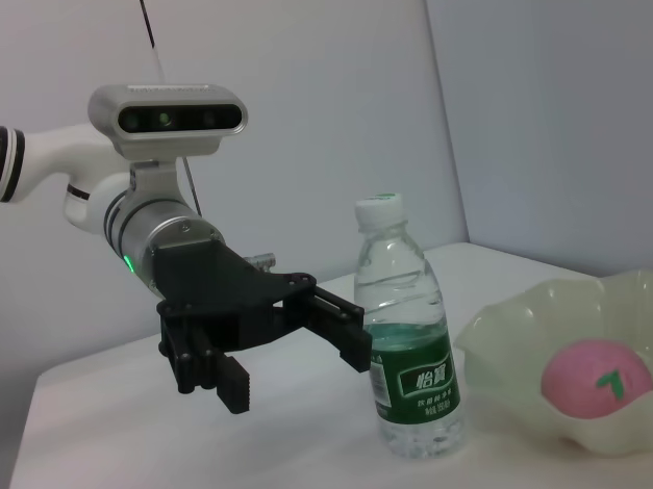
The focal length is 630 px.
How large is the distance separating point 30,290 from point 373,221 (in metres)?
0.547

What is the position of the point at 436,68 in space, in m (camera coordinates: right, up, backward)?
(0.154, 0.247, -0.884)

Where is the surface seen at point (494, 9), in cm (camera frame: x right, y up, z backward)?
(19.4, 27.2, -73.5)

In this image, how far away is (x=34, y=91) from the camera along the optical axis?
741 mm

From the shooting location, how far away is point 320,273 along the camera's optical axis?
2.953 feet

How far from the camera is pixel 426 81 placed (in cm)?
88.5

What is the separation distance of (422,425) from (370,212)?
14.4cm

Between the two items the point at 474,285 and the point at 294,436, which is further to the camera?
the point at 474,285

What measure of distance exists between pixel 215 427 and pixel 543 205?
464 millimetres

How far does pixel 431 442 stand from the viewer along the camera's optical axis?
1.380ft

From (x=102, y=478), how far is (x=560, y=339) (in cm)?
37.7

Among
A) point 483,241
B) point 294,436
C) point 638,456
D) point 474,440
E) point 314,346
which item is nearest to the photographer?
point 638,456

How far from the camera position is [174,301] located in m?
0.340

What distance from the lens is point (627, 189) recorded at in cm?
63.2

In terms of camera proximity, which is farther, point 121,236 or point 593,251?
point 593,251

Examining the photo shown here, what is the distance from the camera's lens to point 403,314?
406 millimetres

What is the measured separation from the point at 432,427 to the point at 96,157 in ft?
1.015

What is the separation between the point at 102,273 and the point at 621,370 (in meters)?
0.625

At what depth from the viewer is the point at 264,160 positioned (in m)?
0.843

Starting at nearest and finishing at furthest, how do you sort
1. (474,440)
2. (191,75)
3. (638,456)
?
1. (638,456)
2. (474,440)
3. (191,75)

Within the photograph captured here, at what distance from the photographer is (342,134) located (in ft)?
2.841

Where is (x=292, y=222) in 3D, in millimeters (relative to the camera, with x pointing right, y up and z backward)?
(-48, 31, -872)

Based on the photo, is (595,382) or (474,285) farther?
(474,285)
